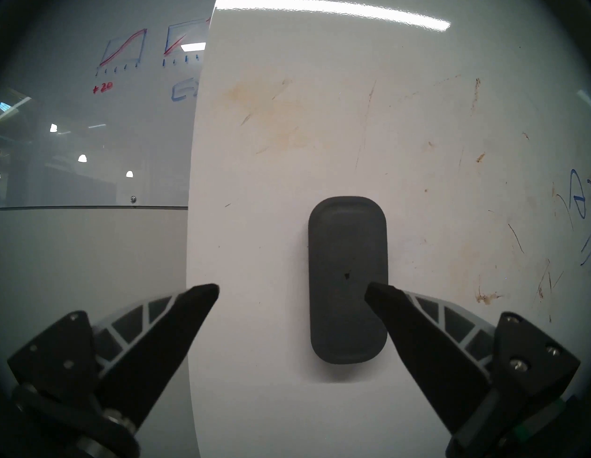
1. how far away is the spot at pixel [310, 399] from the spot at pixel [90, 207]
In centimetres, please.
60.5 cm.
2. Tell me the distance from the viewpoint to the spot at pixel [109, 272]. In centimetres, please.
47.0 cm.
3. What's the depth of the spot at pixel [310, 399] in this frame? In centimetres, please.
19.4 cm.
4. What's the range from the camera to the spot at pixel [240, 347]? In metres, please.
0.193 m.
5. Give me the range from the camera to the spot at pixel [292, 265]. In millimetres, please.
194 mm.
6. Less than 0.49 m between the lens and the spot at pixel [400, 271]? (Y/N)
Y.
